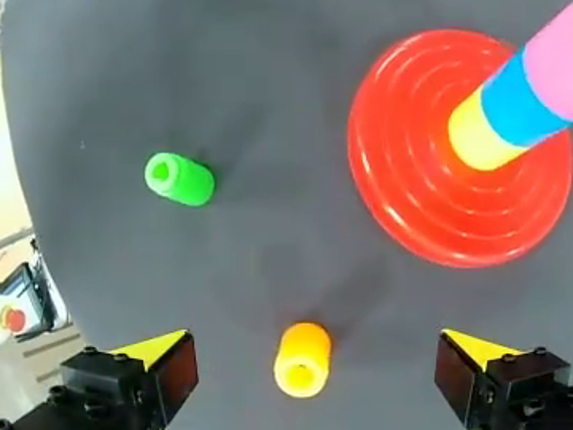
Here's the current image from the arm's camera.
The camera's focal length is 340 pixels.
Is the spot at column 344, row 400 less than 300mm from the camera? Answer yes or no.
Yes.
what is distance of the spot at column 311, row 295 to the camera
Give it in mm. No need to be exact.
212
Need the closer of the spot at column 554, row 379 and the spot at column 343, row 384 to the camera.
spot at column 554, row 379
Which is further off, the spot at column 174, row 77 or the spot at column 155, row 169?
spot at column 174, row 77
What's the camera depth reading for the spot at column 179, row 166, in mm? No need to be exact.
181
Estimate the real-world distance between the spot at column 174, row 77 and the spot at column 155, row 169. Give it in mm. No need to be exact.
104
